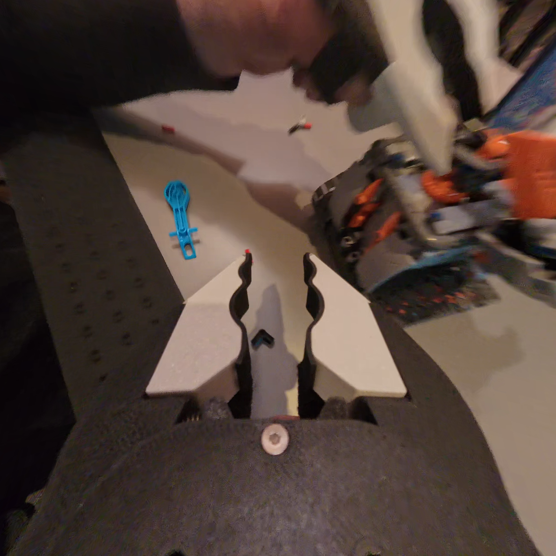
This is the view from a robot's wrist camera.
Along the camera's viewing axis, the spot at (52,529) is 41 millimeters out.
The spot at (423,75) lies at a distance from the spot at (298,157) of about 205 millimeters.
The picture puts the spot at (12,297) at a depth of 200 millimeters.
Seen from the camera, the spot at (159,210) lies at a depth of 258 millimeters.
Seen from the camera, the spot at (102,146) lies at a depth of 272 millimeters.
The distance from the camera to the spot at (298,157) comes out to 305 millimeters.
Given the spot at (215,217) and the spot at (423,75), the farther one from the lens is the spot at (215,217).
